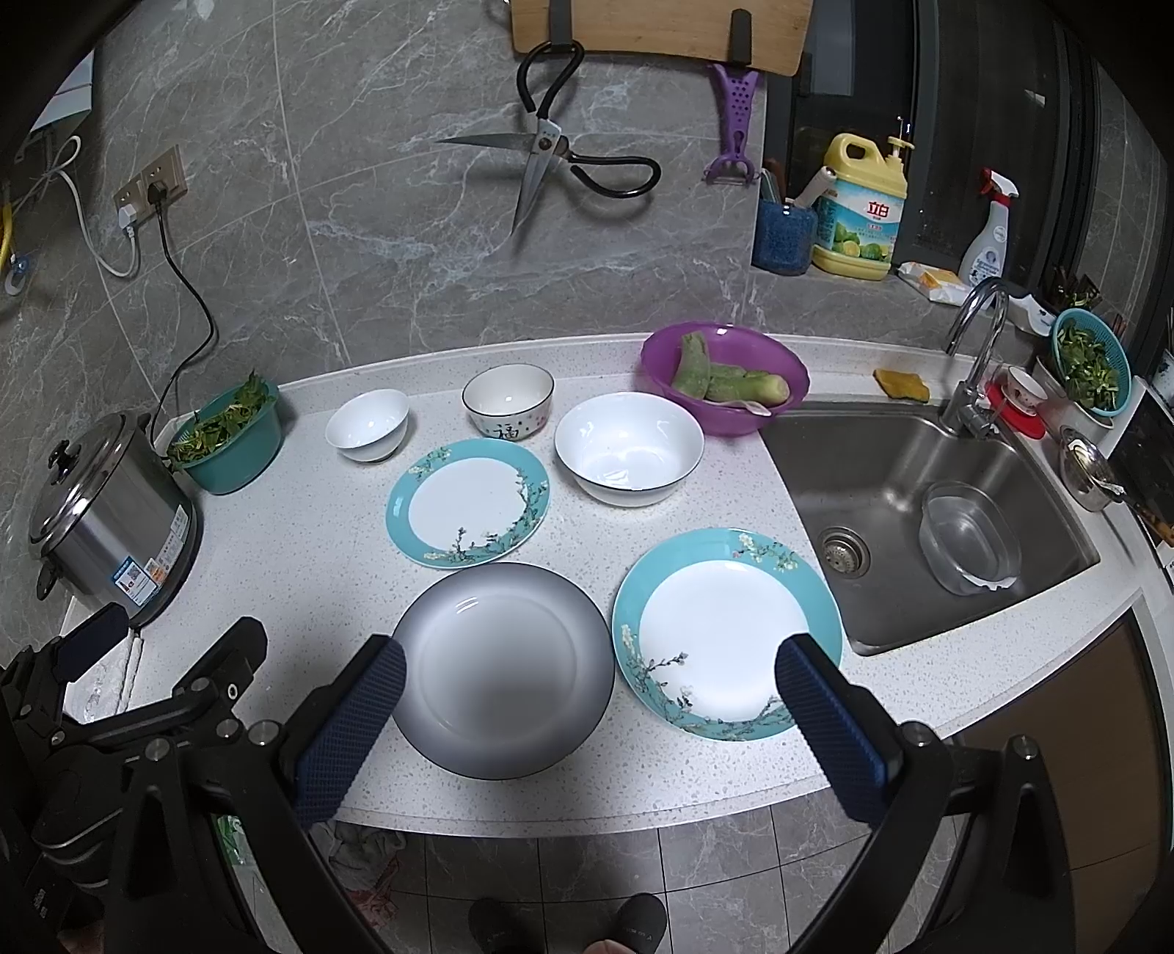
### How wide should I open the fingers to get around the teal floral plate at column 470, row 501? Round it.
20cm

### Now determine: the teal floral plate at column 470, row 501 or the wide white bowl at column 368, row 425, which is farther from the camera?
the wide white bowl

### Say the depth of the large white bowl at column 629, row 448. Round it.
57cm

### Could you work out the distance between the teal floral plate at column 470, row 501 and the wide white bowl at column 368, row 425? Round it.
23cm

